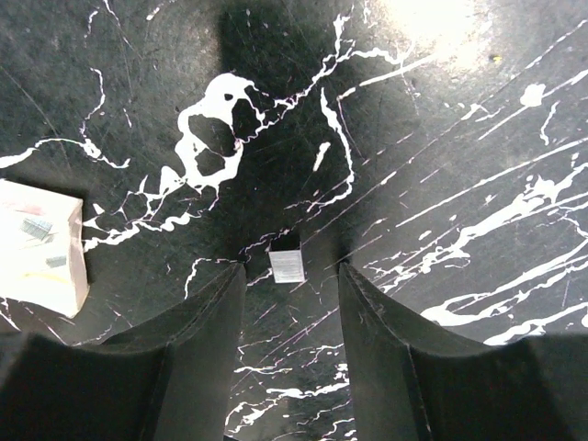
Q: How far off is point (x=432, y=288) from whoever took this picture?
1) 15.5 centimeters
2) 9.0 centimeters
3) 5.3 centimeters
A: 1
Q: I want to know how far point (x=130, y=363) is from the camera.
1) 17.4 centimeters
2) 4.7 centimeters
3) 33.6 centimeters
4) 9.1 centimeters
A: 2
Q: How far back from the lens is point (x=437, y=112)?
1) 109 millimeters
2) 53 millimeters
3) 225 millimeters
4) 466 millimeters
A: 1
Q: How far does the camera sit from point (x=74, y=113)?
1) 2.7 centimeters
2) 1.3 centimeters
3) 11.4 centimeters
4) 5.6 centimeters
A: 3
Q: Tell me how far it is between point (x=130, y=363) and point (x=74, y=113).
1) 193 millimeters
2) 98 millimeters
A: 2
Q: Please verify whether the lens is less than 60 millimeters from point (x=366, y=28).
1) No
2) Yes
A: 1
